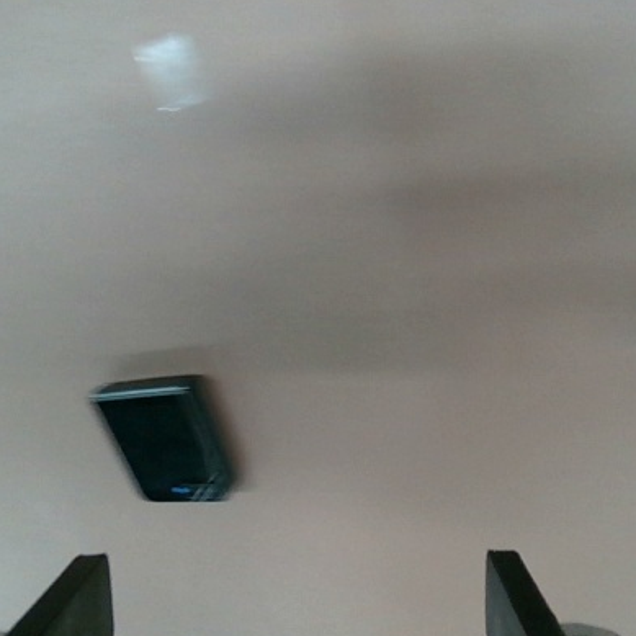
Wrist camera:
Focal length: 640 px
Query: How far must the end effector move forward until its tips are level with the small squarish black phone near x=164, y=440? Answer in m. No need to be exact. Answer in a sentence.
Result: The forward distance from the fingertips along the approach axis to the small squarish black phone near x=164, y=440 is 0.22 meters.
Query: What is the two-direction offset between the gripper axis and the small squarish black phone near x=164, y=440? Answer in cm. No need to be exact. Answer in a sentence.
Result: To line the gripper up with the small squarish black phone near x=164, y=440 in its own frame, it should move 10 centimeters to the left and 3 centimeters down.
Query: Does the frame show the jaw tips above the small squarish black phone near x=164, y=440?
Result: No.
